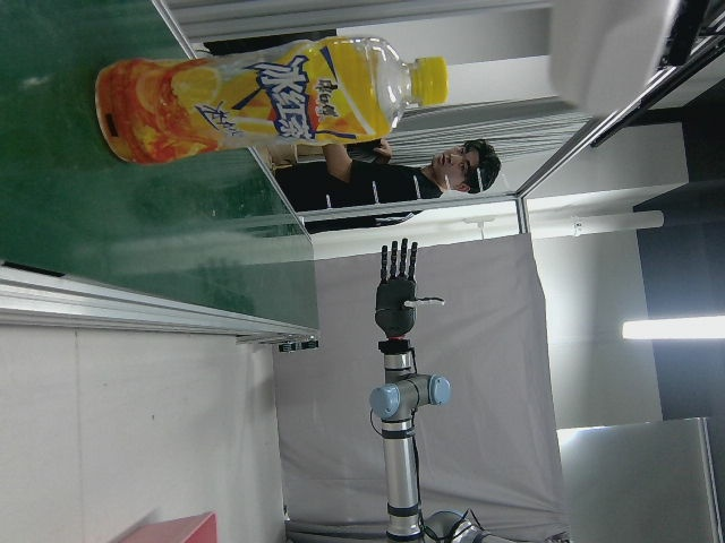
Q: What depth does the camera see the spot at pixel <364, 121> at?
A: Close to 12.9 inches.
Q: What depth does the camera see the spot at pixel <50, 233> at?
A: Close to 10.3 inches.
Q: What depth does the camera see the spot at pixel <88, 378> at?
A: Close to 25.9 inches.
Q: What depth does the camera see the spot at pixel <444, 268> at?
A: Close to 71.8 inches.
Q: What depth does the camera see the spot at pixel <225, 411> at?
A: Close to 47.9 inches.
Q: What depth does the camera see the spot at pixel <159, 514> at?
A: Close to 32.3 inches.
